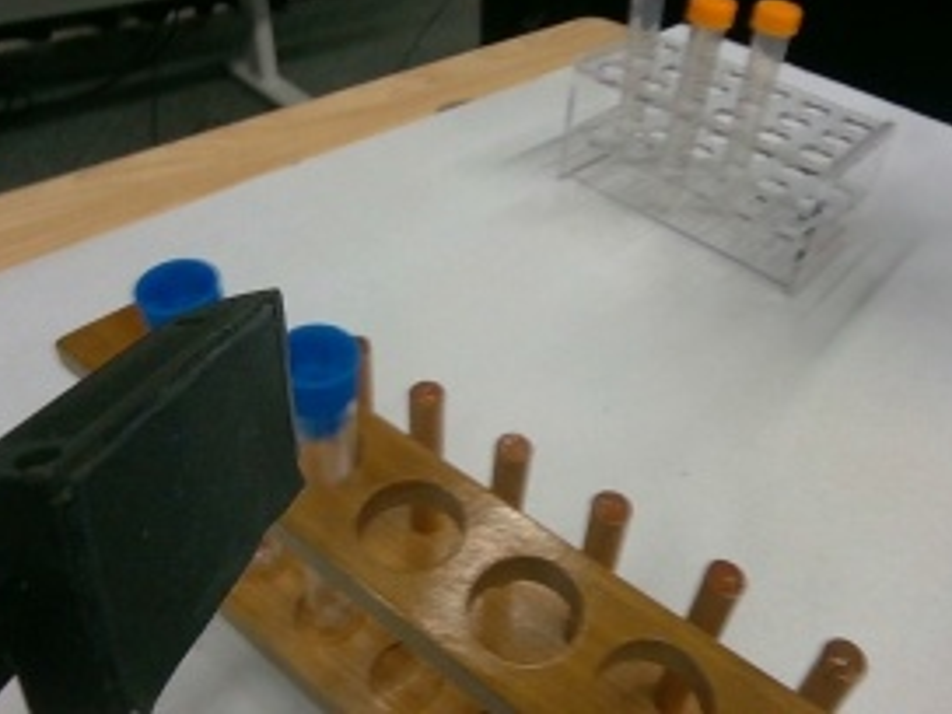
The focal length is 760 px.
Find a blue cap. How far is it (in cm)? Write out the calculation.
Position in the image: (323, 348)
Edge pixels: (323, 327), (323, 435)
Apparent size = 435 - 327 = 108 px
Real size ≈ 2.1 cm
Depth = focal length * real size / apparent size = 760 * 2.1 / 108 = 14.8 cm
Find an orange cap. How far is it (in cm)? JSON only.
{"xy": [778, 12], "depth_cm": 36.1}
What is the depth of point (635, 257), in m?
0.396
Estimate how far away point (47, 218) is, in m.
0.395
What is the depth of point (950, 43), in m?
0.900
